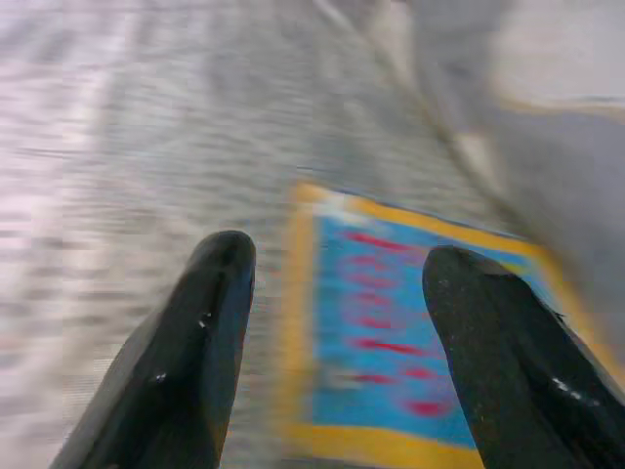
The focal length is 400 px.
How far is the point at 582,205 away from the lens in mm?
243

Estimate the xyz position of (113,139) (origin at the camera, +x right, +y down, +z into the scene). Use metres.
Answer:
(-0.123, -0.058, 0.244)

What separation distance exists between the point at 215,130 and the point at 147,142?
1.90 inches

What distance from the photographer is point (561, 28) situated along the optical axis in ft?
0.906

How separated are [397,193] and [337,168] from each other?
4.7 cm

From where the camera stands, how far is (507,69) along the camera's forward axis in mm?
301

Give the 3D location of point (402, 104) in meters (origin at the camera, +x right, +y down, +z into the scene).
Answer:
(0.092, -0.134, 0.414)

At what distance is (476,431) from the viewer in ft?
0.252

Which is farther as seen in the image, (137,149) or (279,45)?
(279,45)

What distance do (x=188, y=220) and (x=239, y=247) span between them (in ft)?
0.432

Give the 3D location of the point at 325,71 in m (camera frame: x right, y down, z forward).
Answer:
(0.011, -0.169, 0.418)

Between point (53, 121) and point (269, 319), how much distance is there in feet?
0.605

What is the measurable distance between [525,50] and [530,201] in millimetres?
111

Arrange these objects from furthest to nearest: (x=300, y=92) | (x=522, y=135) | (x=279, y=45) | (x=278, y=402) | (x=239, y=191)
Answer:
1. (x=279, y=45)
2. (x=300, y=92)
3. (x=522, y=135)
4. (x=239, y=191)
5. (x=278, y=402)

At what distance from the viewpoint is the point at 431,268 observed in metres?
0.100

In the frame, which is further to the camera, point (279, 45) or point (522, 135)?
point (279, 45)

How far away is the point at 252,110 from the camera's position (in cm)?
31.4

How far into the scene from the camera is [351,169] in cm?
29.4

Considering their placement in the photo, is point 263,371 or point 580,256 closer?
point 263,371

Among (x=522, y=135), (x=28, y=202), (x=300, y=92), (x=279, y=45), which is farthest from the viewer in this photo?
(x=279, y=45)

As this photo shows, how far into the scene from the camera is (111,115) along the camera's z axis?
0.260 metres

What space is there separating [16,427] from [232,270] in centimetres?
10.9

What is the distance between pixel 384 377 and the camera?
174 mm
